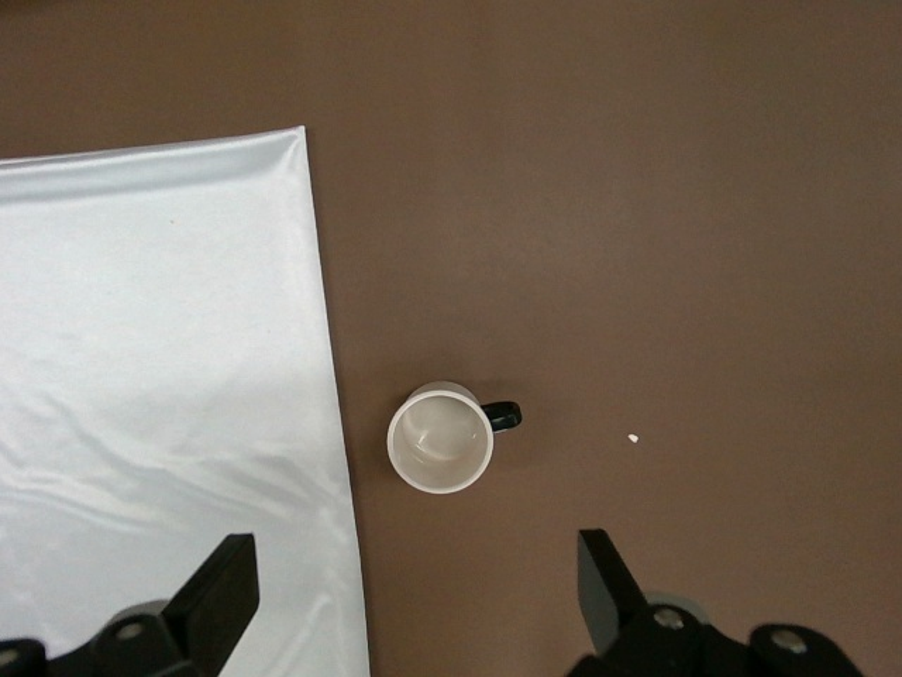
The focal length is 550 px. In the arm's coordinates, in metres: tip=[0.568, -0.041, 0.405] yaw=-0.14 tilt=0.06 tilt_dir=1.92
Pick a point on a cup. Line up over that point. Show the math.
Cup: pixel (443, 430)
Going straight down, the gripper lands at: (451, 372)
Error right in the image ≈ -0.008 m
Error up in the image ≈ -0.062 m
Image right, in the arm's axes = (cos(yaw), sin(yaw)) = (cos(-0.14), sin(-0.14)) = (0.990, -0.140)
Image up, in the arm's axes = (-sin(yaw), cos(yaw)) = (0.140, 0.990)
Move = error right * image right + error up * image up = -0.008 * (0.990, -0.140) + (-0.062) * (0.140, 0.990) = (-0.017, -0.060) m
Target = tip + move = (0.568, -0.041) + (-0.017, -0.060) = (0.551, -0.101) m
Distance to move = sqrt((-0.017)^2 + (-0.060)^2) = 0.062 m
Lined up already (within 0.02 m)? 0.062 >= 0.02, so no
